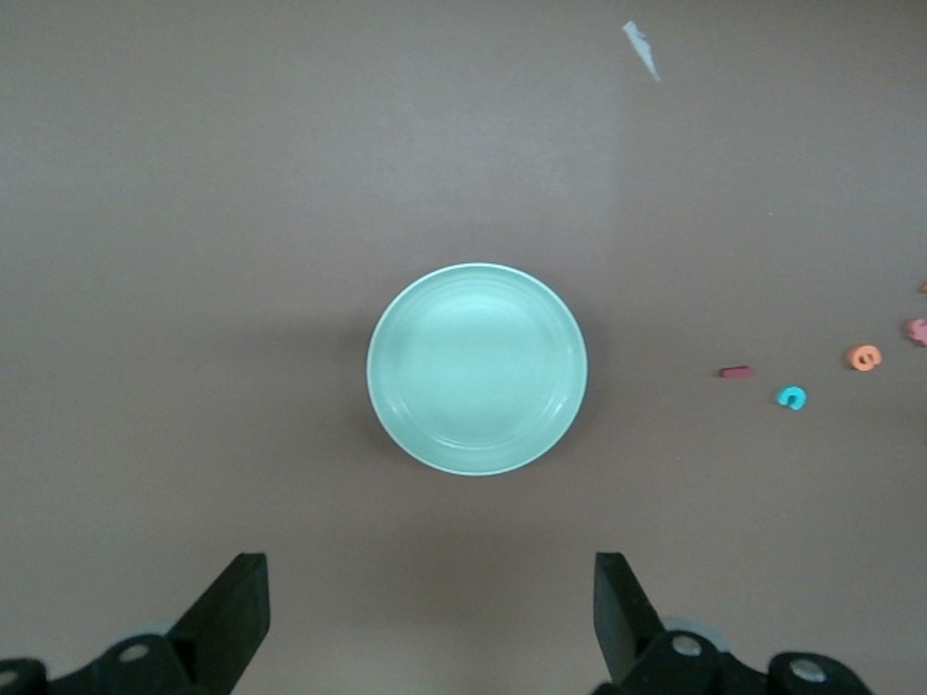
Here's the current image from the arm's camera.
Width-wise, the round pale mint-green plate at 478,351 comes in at 19.8 cm.
